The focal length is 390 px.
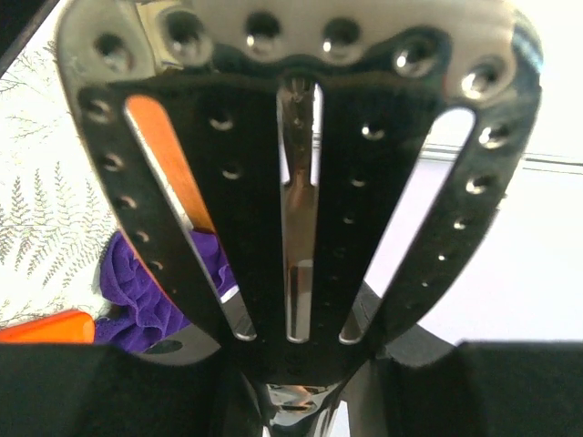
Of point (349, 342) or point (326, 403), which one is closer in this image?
point (349, 342)

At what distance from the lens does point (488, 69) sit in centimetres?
4.7

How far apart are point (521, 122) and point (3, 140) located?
0.31 metres

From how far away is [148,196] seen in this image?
0.06 m

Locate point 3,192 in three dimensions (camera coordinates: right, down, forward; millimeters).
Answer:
(-193, -17, 273)

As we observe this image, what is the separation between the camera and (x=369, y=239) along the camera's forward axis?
0.07m

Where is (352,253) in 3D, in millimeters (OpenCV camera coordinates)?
(11, 6, 67)

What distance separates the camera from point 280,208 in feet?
0.20

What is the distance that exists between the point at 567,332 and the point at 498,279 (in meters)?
0.15

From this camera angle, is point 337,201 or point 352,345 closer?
point 337,201

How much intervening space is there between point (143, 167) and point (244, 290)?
3.0cm

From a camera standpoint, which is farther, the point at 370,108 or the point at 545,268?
the point at 545,268

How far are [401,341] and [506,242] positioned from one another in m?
0.81

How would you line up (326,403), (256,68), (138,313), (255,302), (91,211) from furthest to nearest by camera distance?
(138,313) > (91,211) > (326,403) > (255,302) > (256,68)

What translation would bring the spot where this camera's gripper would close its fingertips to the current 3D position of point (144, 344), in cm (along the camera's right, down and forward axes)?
(-16.2, 11.4, 27.3)

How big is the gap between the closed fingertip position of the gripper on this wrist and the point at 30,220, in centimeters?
24.7

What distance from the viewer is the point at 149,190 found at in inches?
2.47

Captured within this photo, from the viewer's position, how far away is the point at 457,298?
753 millimetres

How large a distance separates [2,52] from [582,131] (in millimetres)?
889

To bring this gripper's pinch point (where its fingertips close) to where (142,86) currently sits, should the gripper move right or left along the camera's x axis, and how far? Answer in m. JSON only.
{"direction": "left", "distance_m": 0.026}

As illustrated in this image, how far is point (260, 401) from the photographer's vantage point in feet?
0.31

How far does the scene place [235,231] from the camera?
0.217ft

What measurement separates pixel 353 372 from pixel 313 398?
23 mm

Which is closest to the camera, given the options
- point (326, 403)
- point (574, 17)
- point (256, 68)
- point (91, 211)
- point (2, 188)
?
point (256, 68)

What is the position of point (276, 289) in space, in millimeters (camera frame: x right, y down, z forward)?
(-3, 14, 75)

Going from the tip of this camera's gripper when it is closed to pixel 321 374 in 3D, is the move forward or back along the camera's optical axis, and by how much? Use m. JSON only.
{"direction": "back", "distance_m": 0.054}

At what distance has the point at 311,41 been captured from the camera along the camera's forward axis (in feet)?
0.15
